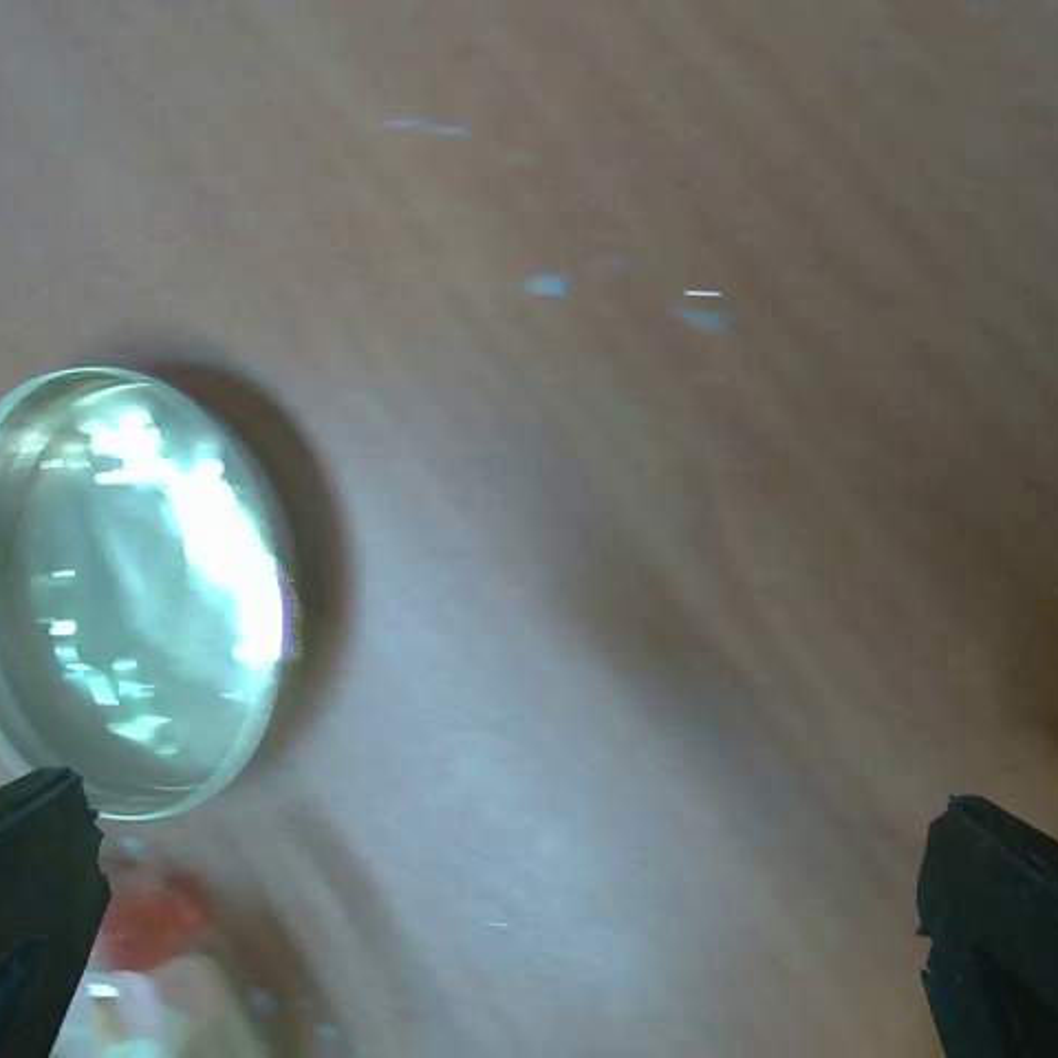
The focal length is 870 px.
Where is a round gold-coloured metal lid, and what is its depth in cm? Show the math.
Position in the image: (113, 552)
Edges: (114, 369), (114, 816)
Size in pixels = 816 - 369 = 447 px
Physical size ~ 8.9 cm
Depth = focal length * physical size / size in pixels = 870 * 8.9 / 447 = 17.3 cm
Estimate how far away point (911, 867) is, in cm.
11.9
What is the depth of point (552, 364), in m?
0.134
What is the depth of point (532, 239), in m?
0.133
